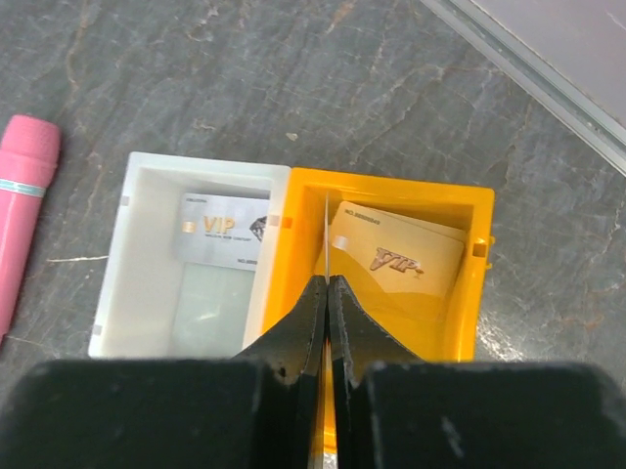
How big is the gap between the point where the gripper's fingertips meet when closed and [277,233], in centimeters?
11.3

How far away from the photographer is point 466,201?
0.229 metres

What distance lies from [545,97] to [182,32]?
321mm

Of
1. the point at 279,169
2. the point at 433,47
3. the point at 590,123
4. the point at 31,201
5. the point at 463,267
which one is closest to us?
the point at 463,267

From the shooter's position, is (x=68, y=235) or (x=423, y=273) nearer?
(x=423, y=273)

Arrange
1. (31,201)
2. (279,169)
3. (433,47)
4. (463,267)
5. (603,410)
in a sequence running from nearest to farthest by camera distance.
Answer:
(603,410) → (463,267) → (279,169) → (433,47) → (31,201)

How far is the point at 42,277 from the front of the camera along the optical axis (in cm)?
41.0

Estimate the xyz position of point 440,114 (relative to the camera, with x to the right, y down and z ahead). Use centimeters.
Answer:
(9.8, -9.1, 31.8)

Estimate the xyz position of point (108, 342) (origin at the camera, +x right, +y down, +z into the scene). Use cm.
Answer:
(-13.7, 7.3, 28.9)

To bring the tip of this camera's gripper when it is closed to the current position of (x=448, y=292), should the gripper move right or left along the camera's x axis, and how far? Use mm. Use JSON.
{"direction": "right", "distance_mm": 80}

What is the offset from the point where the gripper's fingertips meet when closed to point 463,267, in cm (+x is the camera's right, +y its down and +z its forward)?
(8.0, 0.1, 8.8)

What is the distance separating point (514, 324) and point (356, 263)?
0.118 metres

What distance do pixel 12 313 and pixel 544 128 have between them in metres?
0.487

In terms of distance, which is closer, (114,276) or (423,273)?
(423,273)

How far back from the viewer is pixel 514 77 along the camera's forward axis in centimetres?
30.6

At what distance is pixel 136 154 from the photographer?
0.297 meters

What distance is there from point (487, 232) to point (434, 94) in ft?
0.474

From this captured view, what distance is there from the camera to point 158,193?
0.314 meters

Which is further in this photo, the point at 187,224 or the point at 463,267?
the point at 187,224

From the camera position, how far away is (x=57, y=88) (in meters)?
0.437

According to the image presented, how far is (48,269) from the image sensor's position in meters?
0.409

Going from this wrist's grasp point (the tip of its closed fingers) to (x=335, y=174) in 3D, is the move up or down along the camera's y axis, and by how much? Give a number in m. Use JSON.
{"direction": "up", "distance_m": 0.054}

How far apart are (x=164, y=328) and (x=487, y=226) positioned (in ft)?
0.844

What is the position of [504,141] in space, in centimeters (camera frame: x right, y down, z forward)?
(14.0, -6.8, 30.1)

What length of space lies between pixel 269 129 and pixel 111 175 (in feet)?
0.524

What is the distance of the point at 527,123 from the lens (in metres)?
0.299

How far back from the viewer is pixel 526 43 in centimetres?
30.6
